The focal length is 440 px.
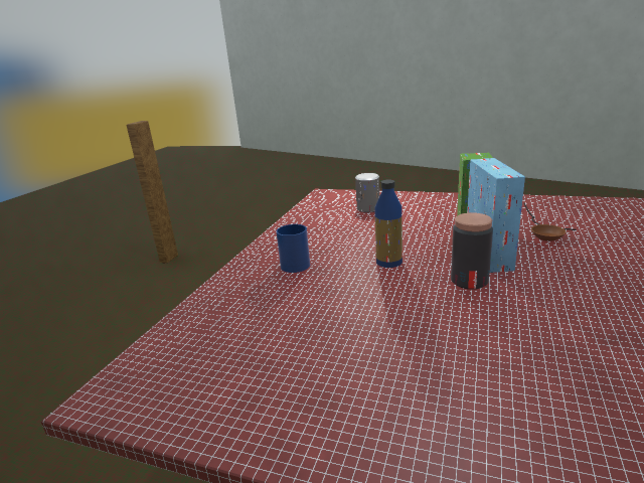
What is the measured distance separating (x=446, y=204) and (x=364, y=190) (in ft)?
0.88

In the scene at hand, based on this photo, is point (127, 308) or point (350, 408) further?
point (127, 308)

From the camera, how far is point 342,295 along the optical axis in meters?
0.93

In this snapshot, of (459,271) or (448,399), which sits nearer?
(448,399)

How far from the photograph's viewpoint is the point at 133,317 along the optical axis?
7.198 feet

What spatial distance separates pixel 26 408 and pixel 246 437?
58.93 inches

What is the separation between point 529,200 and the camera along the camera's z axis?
137.3cm

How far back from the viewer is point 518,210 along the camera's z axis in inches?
36.01

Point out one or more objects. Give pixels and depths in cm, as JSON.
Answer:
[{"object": "box", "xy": [500, 203], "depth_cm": 90.8}, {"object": "can", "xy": [366, 191], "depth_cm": 135.3}, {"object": "bowl", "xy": [547, 231], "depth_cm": 113.1}, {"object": "bottle", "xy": [388, 227], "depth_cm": 99.0}]

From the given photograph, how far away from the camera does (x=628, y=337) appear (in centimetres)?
73.4

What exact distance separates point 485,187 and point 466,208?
171mm

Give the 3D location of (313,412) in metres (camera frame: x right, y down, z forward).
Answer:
(-0.012, 0.245, 0.635)

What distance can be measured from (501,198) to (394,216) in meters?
0.22

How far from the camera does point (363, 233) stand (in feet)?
4.03

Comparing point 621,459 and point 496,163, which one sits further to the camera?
point 496,163

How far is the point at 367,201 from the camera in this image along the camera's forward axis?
4.478ft

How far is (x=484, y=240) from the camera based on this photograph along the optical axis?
2.837 ft

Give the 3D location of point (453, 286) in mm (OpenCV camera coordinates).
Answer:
(277, 94, 930)
